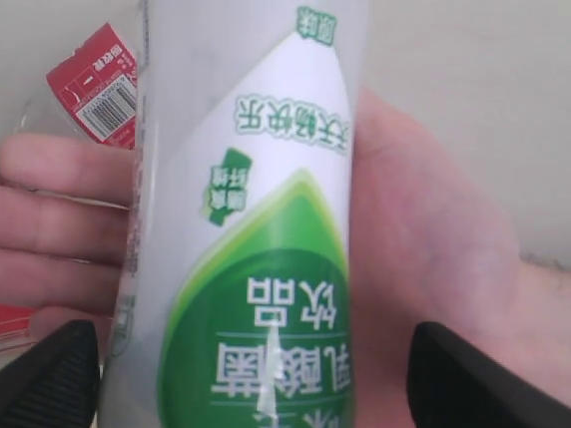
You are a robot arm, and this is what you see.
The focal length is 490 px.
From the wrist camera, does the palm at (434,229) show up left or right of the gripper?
Hmm, right.
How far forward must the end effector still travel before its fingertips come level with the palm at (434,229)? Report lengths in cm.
About 1.7 centimetres.
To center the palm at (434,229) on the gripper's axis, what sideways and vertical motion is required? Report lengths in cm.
You'd move 4.6 centimetres to the right and 2.7 centimetres up.
